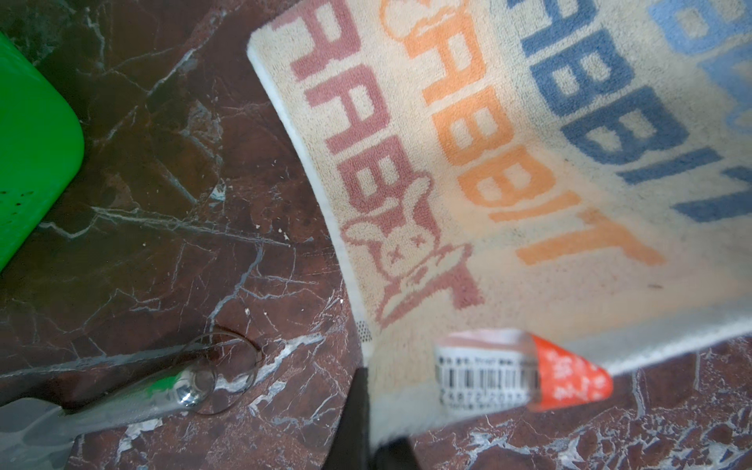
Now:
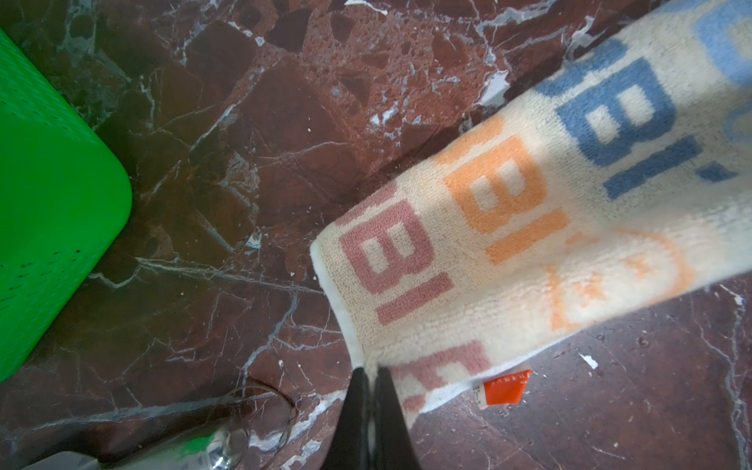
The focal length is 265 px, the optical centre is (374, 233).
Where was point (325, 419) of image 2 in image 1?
[290, 361]
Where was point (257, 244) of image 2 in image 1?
[222, 196]
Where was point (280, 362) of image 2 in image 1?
[246, 310]
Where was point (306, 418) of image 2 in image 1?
[272, 361]
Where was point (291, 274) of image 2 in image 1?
[257, 226]
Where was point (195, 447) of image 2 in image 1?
[162, 386]
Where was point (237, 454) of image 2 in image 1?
[204, 391]
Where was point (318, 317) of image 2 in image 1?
[283, 267]
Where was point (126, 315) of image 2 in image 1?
[84, 265]
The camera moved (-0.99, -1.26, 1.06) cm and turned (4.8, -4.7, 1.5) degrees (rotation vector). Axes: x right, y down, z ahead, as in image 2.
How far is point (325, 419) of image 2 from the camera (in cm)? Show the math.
In image 1: (290, 361)
Lens distortion: small, but non-square pixels can throw off triangulation
Depth: about 17.9 cm
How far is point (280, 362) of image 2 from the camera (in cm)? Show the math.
In image 1: (246, 310)
Lens distortion: small, but non-square pixels can throw off triangulation
Depth: about 18.0 cm
